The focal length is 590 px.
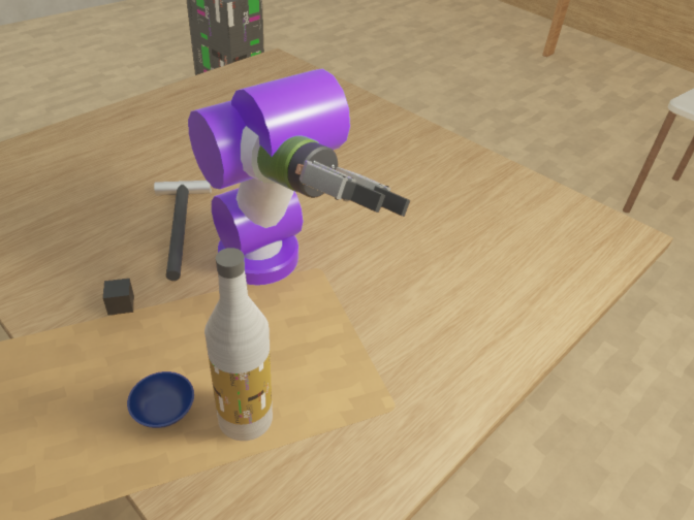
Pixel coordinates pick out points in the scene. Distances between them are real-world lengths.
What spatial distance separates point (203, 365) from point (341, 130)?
15.94 inches

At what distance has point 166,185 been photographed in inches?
46.24

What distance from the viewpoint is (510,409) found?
86.7 centimetres

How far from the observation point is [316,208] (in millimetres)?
1186

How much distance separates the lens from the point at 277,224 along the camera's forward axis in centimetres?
96.5

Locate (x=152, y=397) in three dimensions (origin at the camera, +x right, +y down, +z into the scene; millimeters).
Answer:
(-277, 196, 828)

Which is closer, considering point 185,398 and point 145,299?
point 185,398

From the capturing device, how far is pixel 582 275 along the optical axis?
108.5cm

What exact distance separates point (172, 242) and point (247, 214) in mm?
201

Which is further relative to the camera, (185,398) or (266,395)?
(185,398)

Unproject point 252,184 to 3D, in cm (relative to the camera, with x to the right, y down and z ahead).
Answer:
(-13.9, -11.1, 85.9)

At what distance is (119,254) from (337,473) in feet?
1.864

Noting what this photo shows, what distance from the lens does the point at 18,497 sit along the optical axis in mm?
714

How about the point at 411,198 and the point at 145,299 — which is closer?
the point at 145,299

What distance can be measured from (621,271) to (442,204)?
35.3 cm

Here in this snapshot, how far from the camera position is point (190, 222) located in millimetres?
1131

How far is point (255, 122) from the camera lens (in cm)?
72.9
